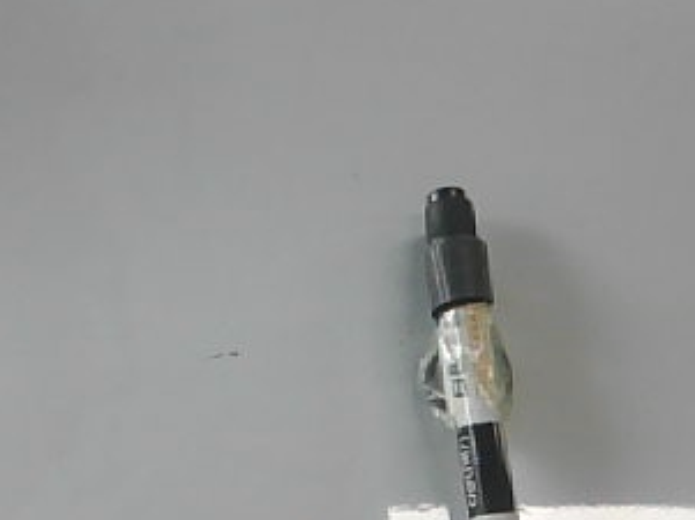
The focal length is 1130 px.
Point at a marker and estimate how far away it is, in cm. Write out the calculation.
Position in the image: (469, 354)
Edge pixels: (445, 407), (507, 397)
Size in the image = sqrt((507 - 445)^2 + (407 - 397)^2) = 63 px
Real size ≈ 1.9 cm
Depth = focal length * real size / size in the image = 1130 * 1.9 / 63 = 34.1 cm
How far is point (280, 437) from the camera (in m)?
0.373
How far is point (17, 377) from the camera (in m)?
0.378
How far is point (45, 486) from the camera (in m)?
0.372
